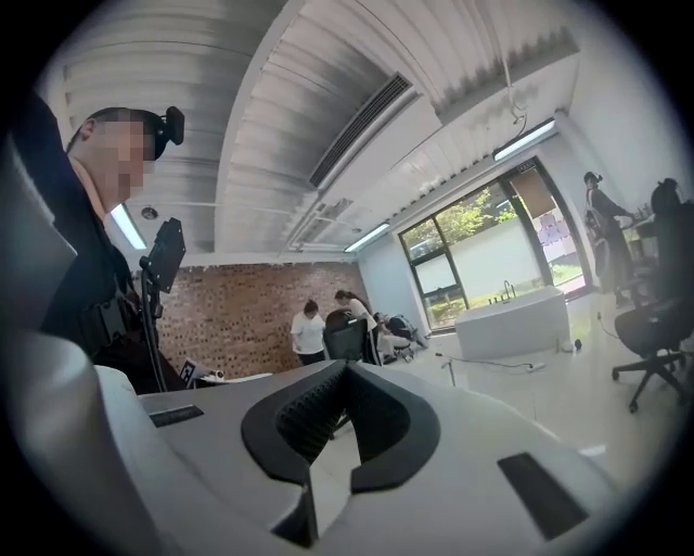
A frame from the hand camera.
| viewer distance to the spot at pixel (400, 306) | 6.19 m |
| farther one between the spot at pixel (445, 178) and the spot at pixel (451, 213) | the spot at pixel (451, 213) |
| the spot at pixel (248, 218) observed depth | 3.71 m |
